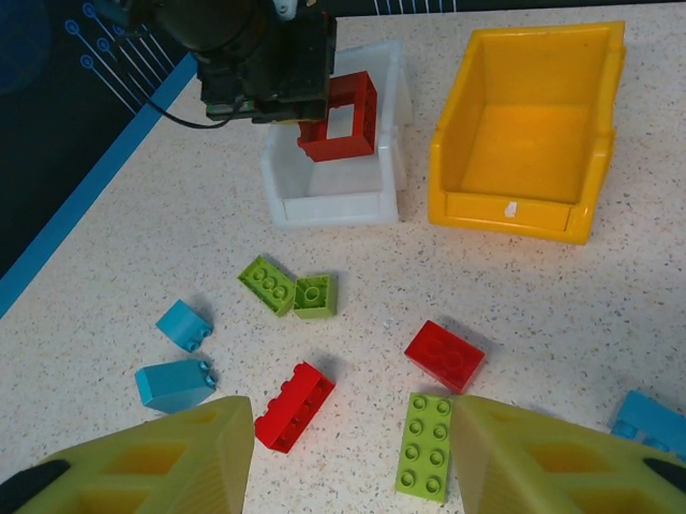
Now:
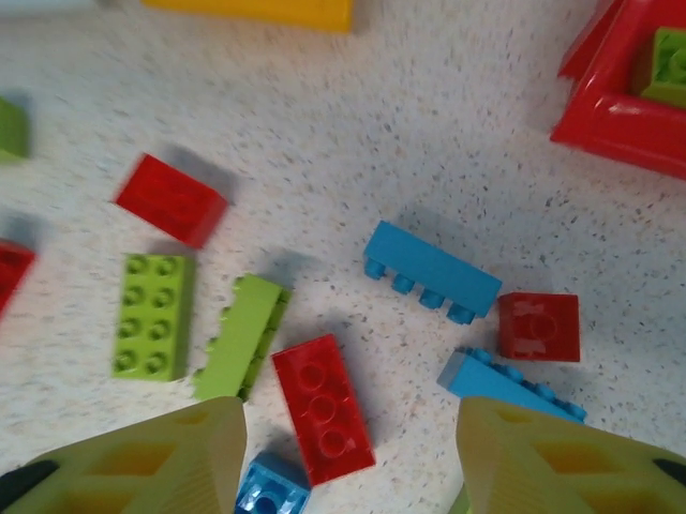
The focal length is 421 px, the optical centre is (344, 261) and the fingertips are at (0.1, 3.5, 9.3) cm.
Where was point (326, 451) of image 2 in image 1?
out of view
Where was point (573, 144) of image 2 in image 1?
out of view
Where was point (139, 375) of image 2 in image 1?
[419, 492]
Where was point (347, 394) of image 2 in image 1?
out of view
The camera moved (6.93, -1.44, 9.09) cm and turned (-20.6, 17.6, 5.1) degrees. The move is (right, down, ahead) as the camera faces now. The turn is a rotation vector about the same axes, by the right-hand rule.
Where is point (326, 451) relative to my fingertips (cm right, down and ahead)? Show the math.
Same point in image 1: out of view, so can't triangulate
Estimated depth ≈ 19.5 cm
Right of the camera = (x - centre x) × depth / focal length = (326 - 344) × 19.5 / 421 = -0.8 cm
Down from the camera = (y - centre y) × depth / focal length = (451 - 261) × 19.5 / 421 = 8.8 cm
Offset = (right, down, depth) - fingertips = (-0.8, 8.8, 19.5) - (0.1, 3.5, 9.3) = (-0.9, 5.3, 10.2) cm
Between the fingers? no
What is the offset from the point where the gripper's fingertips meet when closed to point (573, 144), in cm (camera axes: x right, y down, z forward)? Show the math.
Same point in image 1: out of view, so can't triangulate
Estimated depth ≈ 20.6 cm
Right of the camera ≈ 11.4 cm
Down from the camera ≈ -5.8 cm
Offset = (right, down, depth) - fingertips = (11.4, -5.8, 20.6) - (0.1, 3.5, 9.3) = (11.3, -9.3, 11.3) cm
Between the fingers? no
